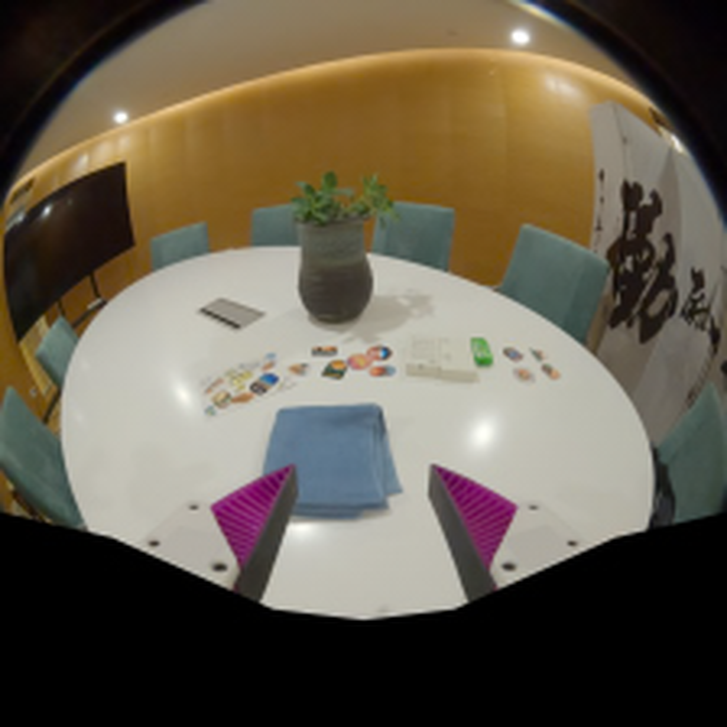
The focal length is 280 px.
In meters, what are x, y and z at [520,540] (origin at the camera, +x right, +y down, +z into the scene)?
(0.055, 0.062, 0.072)

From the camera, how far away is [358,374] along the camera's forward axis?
60.0 cm

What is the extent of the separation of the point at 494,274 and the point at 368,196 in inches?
85.43

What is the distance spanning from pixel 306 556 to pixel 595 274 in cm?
130.1

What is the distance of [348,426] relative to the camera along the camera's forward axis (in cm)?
44.2

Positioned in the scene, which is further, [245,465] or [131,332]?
[131,332]

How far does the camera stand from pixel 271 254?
1414 millimetres

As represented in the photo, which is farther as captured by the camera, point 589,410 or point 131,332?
point 131,332

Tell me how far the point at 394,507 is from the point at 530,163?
2676 millimetres

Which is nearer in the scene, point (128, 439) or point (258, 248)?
point (128, 439)

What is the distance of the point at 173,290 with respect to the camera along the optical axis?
1136 mm

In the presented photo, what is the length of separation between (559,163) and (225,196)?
352.8 cm

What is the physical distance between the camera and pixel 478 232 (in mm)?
2306

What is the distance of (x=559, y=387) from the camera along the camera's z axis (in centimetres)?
53.7

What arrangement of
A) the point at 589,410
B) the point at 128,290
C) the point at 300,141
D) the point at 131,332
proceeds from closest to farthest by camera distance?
the point at 589,410 → the point at 131,332 → the point at 128,290 → the point at 300,141

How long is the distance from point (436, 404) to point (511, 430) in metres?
0.154

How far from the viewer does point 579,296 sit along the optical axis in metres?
0.902

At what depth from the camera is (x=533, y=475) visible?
0.380 m

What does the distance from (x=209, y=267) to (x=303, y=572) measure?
1550mm

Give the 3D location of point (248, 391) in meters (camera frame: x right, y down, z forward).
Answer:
(-0.245, 0.060, 0.566)

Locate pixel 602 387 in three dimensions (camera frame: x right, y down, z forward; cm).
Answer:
(60.4, 6.4, 52.3)

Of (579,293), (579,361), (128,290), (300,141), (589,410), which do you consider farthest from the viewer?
(300,141)

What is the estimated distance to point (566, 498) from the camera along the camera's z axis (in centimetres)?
33.2
